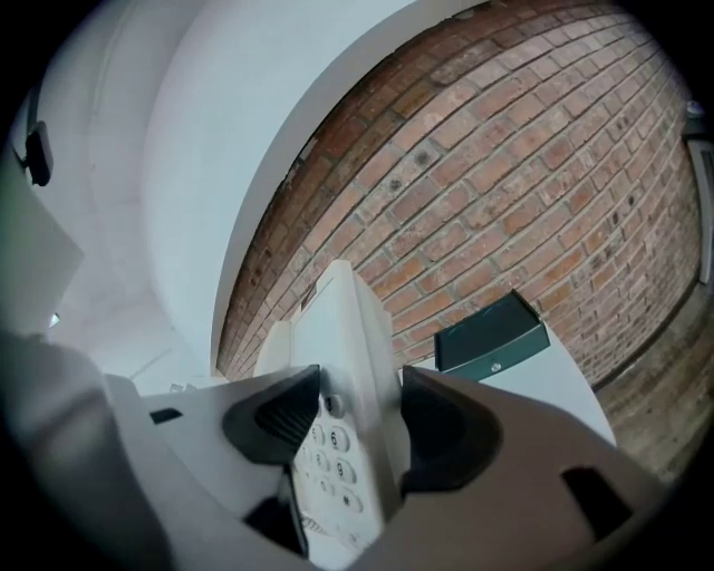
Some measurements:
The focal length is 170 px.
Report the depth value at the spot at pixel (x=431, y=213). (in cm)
Roughly 34.9 cm.
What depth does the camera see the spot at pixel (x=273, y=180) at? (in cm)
36.8 cm from the camera.
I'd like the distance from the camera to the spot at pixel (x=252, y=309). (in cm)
Estimated at 76.5 cm.
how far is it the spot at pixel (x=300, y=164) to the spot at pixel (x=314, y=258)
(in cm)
I'd say 27.8 cm.
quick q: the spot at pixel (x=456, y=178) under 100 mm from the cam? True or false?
false
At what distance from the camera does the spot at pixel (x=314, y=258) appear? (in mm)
Estimated at 509 mm.
